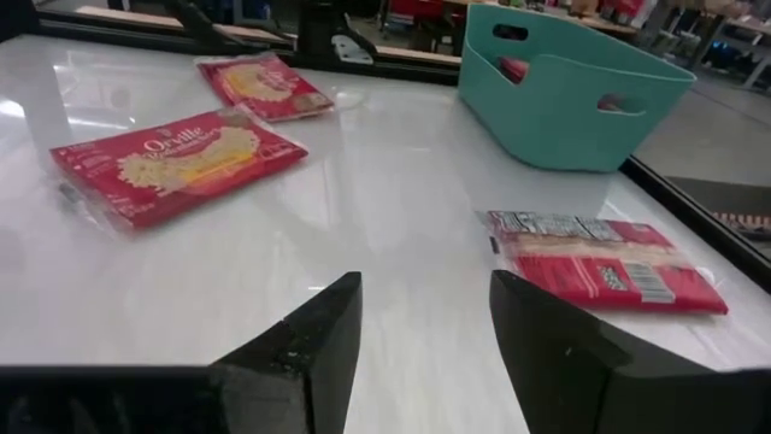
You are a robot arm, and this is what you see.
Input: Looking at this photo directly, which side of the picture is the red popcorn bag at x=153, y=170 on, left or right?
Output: Left
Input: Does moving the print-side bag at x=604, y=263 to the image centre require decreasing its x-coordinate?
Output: Yes
